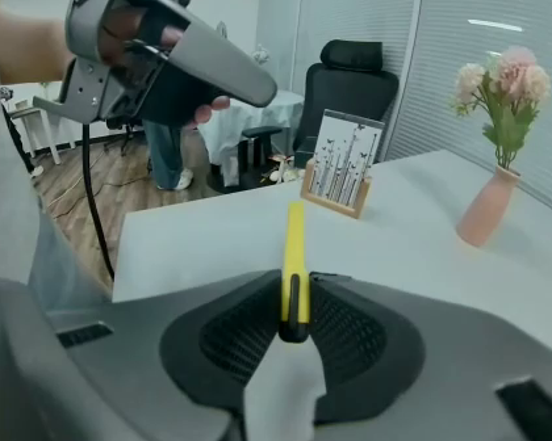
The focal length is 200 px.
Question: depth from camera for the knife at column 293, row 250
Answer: 141 millimetres

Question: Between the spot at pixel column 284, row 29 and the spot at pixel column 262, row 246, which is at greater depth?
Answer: the spot at pixel column 284, row 29

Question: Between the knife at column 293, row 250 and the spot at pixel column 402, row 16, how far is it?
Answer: 1154 millimetres

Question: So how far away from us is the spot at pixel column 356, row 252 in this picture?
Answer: 246 millimetres

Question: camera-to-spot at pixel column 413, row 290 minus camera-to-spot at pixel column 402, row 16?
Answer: -293 millimetres

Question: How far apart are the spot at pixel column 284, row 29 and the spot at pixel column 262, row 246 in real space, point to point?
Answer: 2115 millimetres

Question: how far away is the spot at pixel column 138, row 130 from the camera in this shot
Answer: 2330 millimetres

